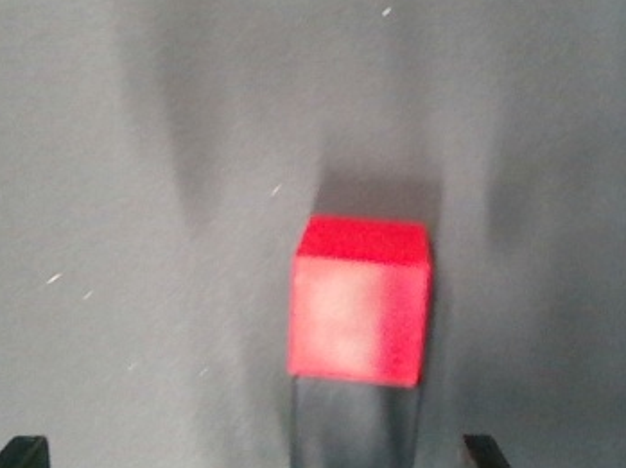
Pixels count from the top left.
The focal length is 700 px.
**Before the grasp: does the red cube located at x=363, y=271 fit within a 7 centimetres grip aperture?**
Yep.

